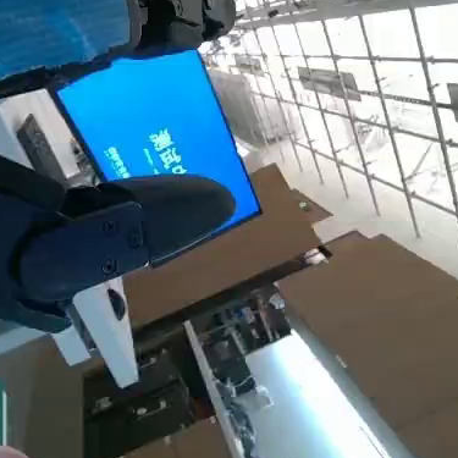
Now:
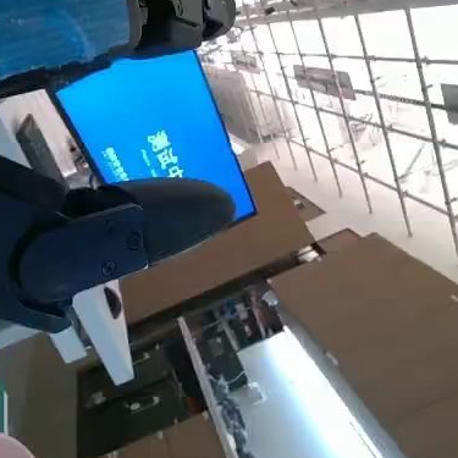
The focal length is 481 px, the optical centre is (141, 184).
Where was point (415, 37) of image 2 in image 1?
[420, 36]
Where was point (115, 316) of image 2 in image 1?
[119, 318]
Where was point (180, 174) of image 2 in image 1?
[183, 173]
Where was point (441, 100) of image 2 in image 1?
[447, 100]
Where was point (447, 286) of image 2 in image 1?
[457, 287]
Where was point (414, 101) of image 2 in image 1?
[421, 101]
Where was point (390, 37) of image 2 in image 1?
[394, 37]
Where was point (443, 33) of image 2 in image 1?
[449, 32]
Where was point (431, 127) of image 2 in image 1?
[438, 127]
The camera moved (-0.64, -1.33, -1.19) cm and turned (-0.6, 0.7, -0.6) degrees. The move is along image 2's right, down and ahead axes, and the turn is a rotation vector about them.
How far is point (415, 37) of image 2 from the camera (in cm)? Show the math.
In image 1: (420, 36)
Lens distortion: small
With the camera's turn undone = (420, 36) rotated by (0.6, -0.7, 0.6) degrees = (415, 34)
Shift in y = 34 - 37 = -3 px, too small to triangulate
Depth by eye ≈ 317.2 cm
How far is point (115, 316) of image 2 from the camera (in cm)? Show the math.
In image 1: (119, 318)
Lens distortion: small
With the camera's turn undone = (119, 318) rotated by (0.6, -0.7, 0.6) degrees = (112, 312)
Shift in y = 312 - 316 = -4 px, too small to triangulate
Depth by eye ≈ 113.9 cm
